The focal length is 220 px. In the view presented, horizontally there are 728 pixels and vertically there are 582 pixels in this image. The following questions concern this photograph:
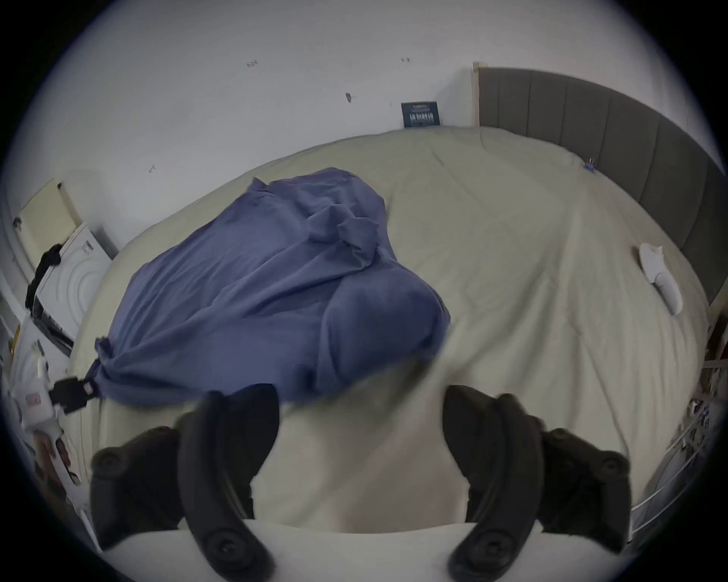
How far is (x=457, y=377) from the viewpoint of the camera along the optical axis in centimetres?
13.6

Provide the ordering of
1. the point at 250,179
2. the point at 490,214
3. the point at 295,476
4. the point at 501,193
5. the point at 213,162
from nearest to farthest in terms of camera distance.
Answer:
the point at 295,476 < the point at 490,214 < the point at 501,193 < the point at 250,179 < the point at 213,162

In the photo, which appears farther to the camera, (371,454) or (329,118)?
(329,118)

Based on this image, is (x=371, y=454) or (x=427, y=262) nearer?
(x=371, y=454)

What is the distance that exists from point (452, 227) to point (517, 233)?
85 mm

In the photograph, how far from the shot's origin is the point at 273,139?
27.61 inches

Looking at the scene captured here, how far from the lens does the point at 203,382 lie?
0.180 m

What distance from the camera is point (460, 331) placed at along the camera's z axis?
0.516 feet

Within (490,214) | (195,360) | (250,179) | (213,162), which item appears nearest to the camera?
(195,360)

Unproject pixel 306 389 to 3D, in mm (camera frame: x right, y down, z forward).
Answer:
(-43, 72, 145)

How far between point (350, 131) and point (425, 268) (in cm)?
86.2

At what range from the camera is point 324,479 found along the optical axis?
10.5cm

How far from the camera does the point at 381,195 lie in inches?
12.18

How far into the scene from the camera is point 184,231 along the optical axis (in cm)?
43.2

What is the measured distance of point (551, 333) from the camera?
0.445 ft

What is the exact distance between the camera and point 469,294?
0.580 ft

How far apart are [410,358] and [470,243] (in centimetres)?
14.7

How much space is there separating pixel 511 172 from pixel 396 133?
1.663ft

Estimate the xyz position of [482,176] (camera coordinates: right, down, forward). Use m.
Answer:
(0.213, -0.207, 0.313)

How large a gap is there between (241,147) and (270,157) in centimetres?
14.3

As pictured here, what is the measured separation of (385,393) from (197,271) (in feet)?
1.053

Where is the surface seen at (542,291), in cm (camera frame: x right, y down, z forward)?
(17.2, 0.0, 16.1)

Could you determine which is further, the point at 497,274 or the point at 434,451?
the point at 497,274
